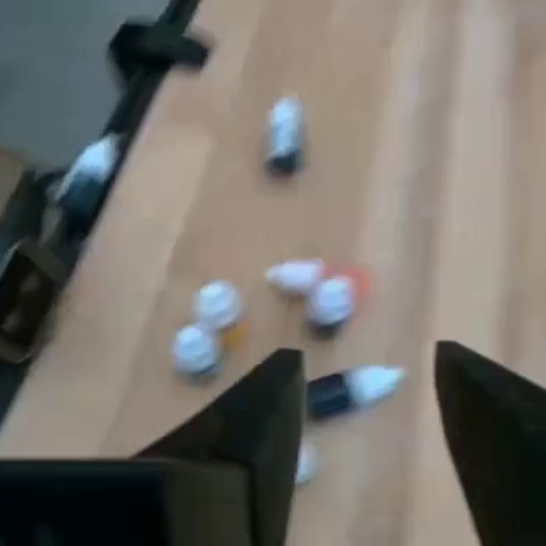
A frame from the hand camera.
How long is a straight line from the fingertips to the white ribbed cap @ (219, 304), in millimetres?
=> 113mm.
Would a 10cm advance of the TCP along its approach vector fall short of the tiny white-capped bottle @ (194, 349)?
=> No.
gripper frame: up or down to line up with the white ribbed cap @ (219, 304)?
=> Down.
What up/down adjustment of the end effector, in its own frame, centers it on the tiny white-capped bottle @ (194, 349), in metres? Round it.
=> 0.04m down.
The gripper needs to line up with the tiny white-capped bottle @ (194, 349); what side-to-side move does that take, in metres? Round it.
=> 0.06m to the left.
